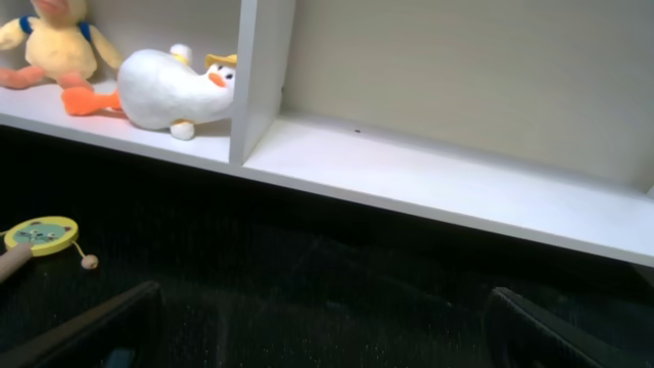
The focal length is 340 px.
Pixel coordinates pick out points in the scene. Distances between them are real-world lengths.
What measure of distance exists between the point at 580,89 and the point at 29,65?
682mm

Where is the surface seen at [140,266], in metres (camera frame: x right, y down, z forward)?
(-0.169, 0.072, 0.304)

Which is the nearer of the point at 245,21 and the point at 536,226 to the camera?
the point at 245,21

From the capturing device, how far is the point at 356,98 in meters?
0.469

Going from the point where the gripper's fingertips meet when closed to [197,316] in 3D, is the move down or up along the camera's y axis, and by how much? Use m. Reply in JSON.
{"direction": "down", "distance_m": 0.075}

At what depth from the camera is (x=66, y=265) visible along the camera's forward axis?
29.0 cm

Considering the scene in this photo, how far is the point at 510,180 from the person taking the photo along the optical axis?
0.411 metres

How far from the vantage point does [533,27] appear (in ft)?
1.350

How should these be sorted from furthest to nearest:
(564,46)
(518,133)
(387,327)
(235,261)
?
(518,133), (564,46), (235,261), (387,327)

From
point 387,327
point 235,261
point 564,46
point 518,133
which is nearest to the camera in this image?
point 387,327

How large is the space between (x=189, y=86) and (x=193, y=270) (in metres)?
0.170

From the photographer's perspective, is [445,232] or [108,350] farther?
[445,232]

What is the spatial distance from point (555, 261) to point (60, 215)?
59.4cm

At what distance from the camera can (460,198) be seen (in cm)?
34.0

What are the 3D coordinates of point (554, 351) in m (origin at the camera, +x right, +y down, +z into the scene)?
(0.048, 0.035, 0.070)

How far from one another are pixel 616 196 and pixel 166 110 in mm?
554

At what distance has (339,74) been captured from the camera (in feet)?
1.490

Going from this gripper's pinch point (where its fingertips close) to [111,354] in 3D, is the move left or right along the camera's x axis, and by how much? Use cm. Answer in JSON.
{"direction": "left", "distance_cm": 4.8}

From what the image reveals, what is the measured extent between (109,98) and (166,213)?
0.131m

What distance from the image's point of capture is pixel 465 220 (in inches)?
12.42

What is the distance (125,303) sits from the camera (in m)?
0.082

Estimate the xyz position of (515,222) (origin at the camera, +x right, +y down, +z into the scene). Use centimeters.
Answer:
(18.2, 3.4, 32.0)

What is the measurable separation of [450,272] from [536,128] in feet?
0.837

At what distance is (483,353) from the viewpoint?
294 mm

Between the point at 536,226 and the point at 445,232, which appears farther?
the point at 445,232

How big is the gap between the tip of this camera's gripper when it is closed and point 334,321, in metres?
0.212

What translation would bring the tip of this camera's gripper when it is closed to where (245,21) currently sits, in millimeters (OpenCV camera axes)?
(-60, -155, 151)
